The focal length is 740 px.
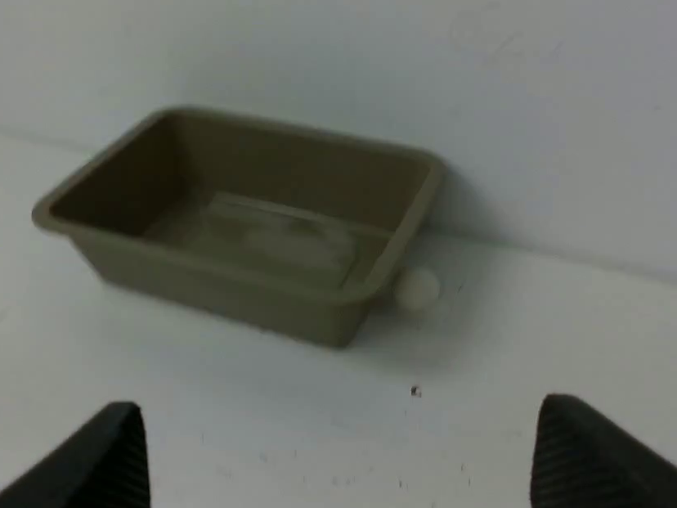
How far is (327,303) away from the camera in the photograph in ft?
1.718

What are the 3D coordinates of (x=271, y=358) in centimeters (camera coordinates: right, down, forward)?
(-5.4, 8.4, 59.5)

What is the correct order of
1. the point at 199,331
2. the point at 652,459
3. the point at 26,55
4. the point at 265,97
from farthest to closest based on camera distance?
the point at 26,55 → the point at 265,97 → the point at 199,331 → the point at 652,459

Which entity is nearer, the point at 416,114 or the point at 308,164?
the point at 416,114

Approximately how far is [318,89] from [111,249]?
24.0 cm

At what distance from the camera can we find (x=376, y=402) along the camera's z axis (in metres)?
0.561

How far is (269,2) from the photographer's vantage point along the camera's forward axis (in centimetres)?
65.2

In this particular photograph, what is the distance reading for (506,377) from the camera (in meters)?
0.578

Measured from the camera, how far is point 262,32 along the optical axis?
0.673 metres

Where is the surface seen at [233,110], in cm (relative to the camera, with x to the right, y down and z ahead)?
(-10.5, -14.4, 74.3)

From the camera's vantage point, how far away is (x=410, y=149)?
0.679m

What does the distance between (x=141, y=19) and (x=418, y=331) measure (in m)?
0.398

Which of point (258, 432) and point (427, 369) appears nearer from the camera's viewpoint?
point (258, 432)

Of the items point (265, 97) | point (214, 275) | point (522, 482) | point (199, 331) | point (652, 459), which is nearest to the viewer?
point (652, 459)

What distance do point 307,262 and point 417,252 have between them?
4.12 inches

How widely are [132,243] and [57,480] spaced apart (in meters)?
0.505

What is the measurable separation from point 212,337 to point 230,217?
0.170 m

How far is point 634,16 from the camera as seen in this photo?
55.0 cm

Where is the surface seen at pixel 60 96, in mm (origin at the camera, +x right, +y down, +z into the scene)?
(-309, -175, 821)

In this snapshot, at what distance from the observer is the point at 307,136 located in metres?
0.705

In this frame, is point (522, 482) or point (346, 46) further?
point (346, 46)

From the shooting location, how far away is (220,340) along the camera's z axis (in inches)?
24.13

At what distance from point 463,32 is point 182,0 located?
0.261m
